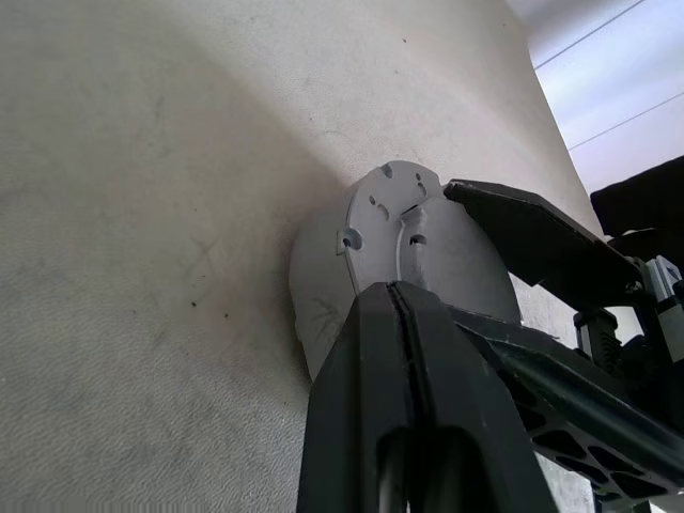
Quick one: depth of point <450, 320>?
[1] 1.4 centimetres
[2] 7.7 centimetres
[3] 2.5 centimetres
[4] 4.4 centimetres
[2]

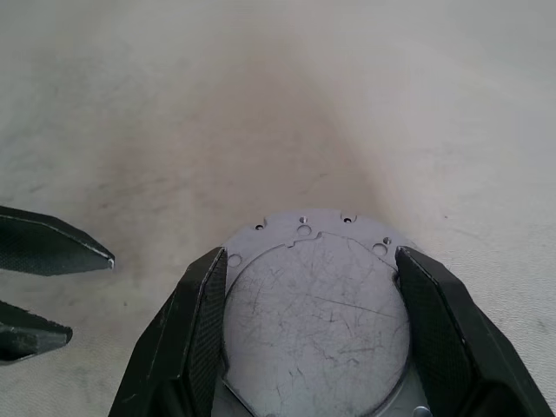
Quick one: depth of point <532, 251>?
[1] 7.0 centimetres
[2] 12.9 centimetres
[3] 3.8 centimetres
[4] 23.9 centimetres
[2]

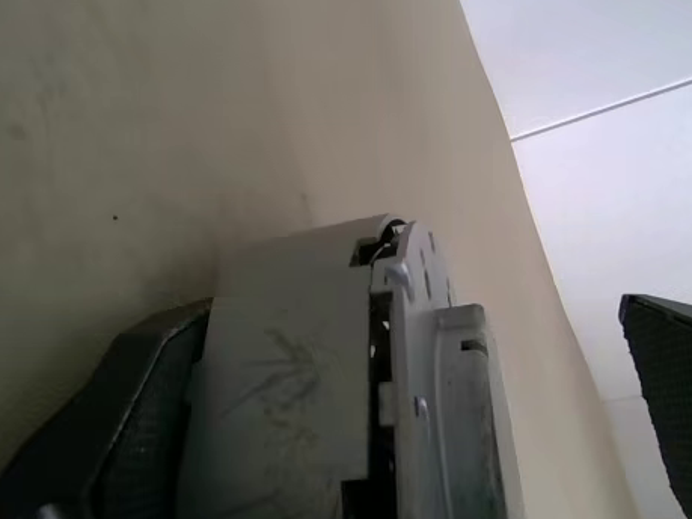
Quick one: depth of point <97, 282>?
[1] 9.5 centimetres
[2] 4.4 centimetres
[1]

